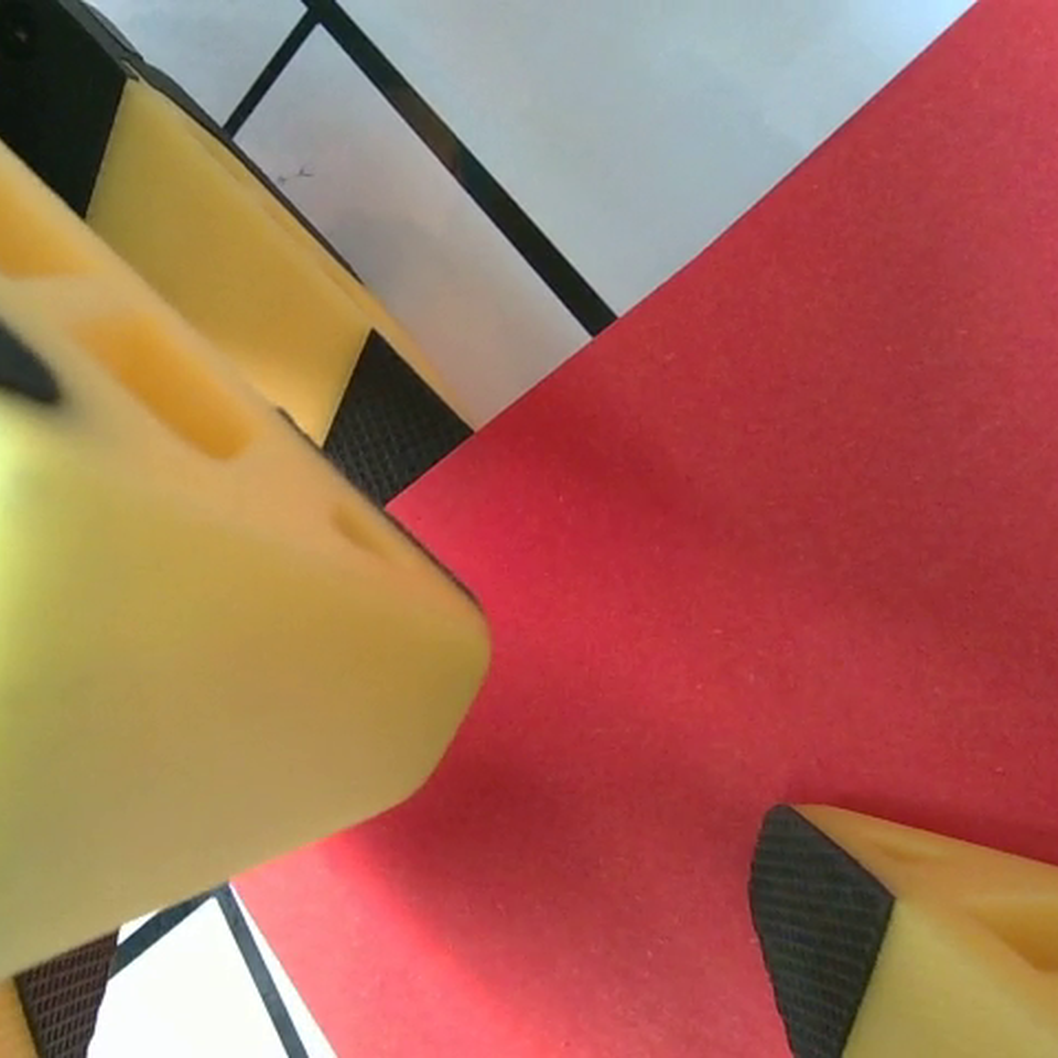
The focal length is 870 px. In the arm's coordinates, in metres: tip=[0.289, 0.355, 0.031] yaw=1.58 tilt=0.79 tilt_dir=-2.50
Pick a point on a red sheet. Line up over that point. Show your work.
Red sheet: at (790, 549)
Going straight down, the gripper lands at: (524, 826)
Gap right in the picture: about 0.034 m
Gap up in the picture: about 0.033 m
Picture right, in the arm's axes = (cos(yaw), sin(yaw)) = (cos(1.58), sin(1.58)) = (-0.009, 1.000)
Picture up, in the arm's axes = (-sin(yaw), cos(yaw)) = (-1.000, -0.009)
Move = gap right * picture right + gap up * picture up = 0.034 * (-0.009, 1.000) + 0.033 * (-1.000, -0.009) = (-0.033, 0.034) m
Goal = tip + move = (0.289, 0.355) + (-0.033, 0.034) = (0.256, 0.389) m
Length of the move = sqrt((-0.033)^2 + 0.034^2) = 0.047 m
Lined up before moving (within 0.02 m)? 0.047 >= 0.02, so no
